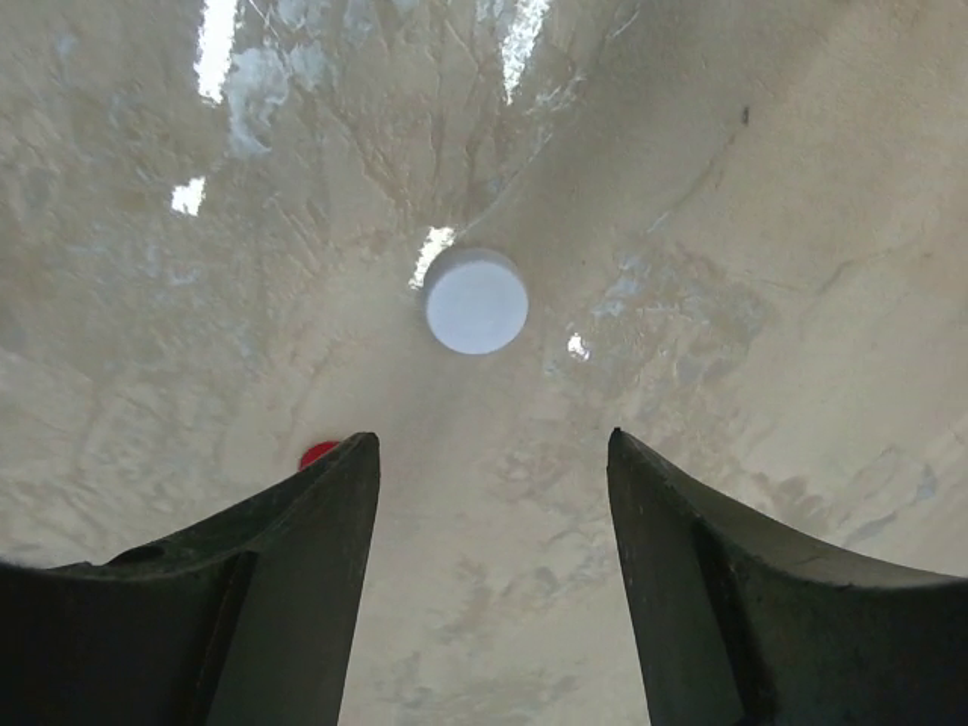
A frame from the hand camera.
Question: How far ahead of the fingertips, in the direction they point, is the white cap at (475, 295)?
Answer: About 8.1 cm.

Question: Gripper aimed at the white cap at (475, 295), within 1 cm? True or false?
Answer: False.

